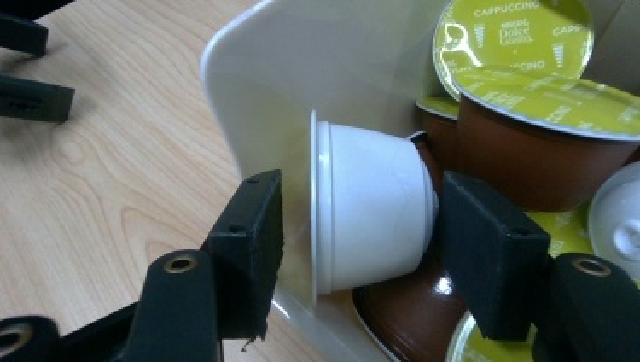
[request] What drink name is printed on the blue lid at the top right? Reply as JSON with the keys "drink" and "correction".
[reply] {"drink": "Cappuccino", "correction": "The lid is yellow-green, not blue."}
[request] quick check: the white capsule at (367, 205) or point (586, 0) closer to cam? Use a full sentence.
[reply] From the camera's viewpoint, the closer of the white capsule at (367, 205) and point (586, 0) is the white capsule at (367, 205).
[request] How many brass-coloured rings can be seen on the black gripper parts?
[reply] Three
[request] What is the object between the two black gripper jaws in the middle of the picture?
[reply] A white coffee capsule
